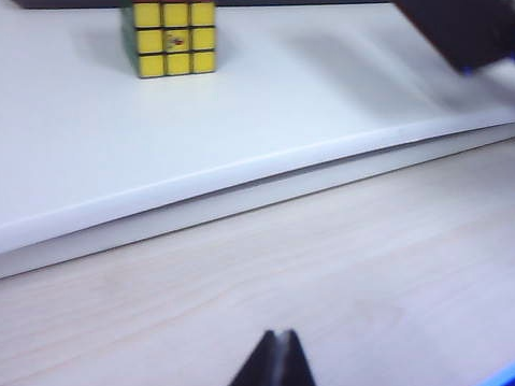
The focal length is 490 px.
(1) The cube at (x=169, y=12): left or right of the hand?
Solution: left
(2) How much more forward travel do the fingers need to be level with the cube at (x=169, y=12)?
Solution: around 11 in
